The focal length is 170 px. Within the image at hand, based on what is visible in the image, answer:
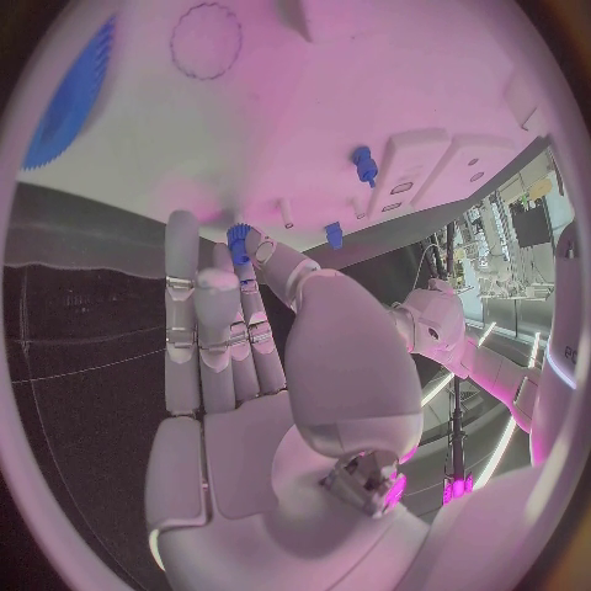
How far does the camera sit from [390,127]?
7.0cm

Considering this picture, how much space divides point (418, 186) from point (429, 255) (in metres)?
0.662

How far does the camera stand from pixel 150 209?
0.079m

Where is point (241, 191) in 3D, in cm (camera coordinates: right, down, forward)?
(-3.3, -5.7, 10.1)

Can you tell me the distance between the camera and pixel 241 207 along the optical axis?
4.65 inches

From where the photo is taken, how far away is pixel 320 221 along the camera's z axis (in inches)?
7.25

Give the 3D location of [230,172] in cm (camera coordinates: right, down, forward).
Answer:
(-3.5, -5.7, 8.3)

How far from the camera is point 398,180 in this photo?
11.3 cm

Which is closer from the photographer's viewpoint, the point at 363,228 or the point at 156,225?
the point at 156,225

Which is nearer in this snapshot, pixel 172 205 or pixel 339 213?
pixel 172 205

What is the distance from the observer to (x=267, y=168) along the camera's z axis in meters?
0.089

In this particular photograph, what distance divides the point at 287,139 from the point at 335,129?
27 millimetres

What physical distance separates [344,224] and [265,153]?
6.22 inches

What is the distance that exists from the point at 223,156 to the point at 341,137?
6.7 cm

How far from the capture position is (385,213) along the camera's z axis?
0.184 metres

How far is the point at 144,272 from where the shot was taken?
0.151m

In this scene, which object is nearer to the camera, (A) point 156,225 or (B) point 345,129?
(B) point 345,129
